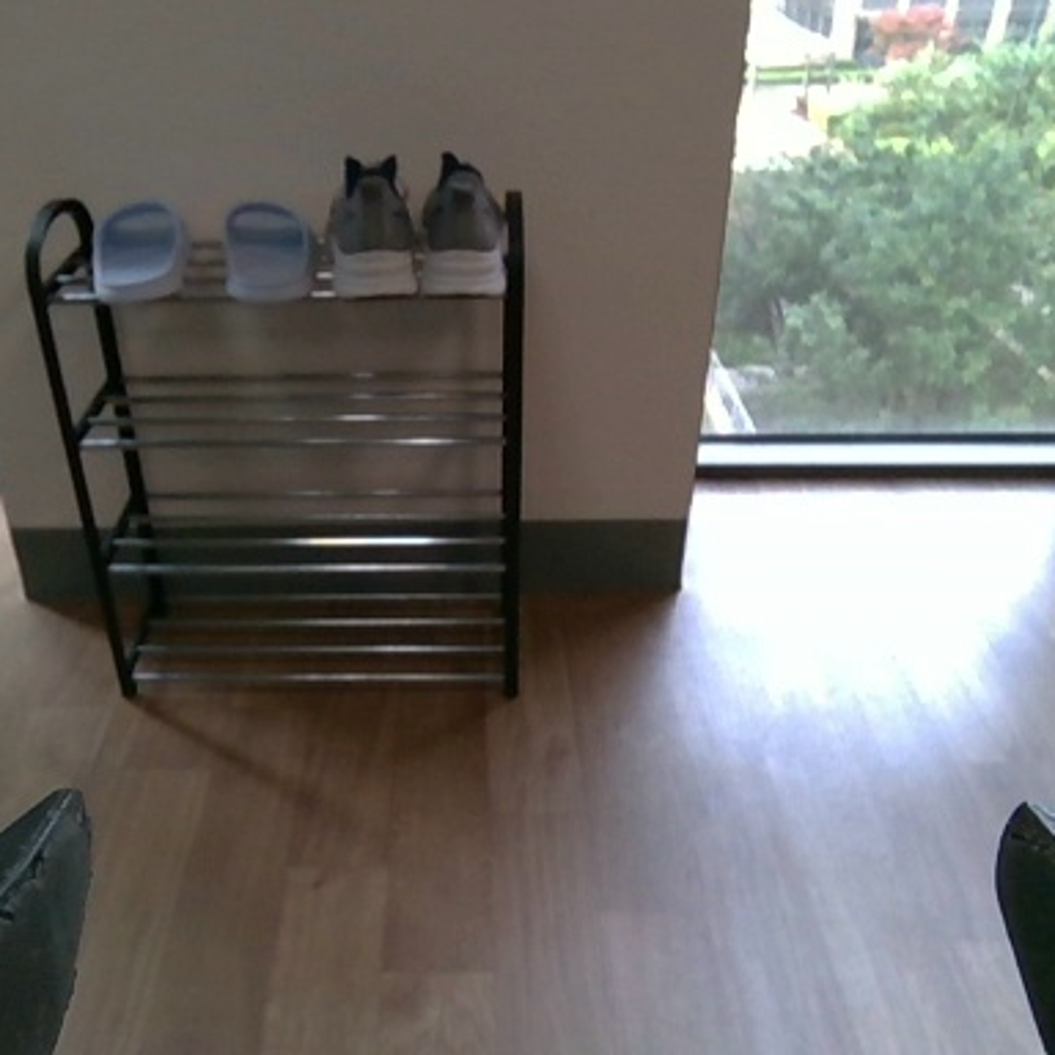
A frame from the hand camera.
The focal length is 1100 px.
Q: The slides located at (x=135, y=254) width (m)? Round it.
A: My estimate is 0.10 meters.
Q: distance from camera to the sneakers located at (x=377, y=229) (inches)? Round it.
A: Around 46 inches.
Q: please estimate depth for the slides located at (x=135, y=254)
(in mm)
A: I'd say 1193 millimeters.
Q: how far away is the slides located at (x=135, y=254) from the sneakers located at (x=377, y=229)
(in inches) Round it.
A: 11 inches
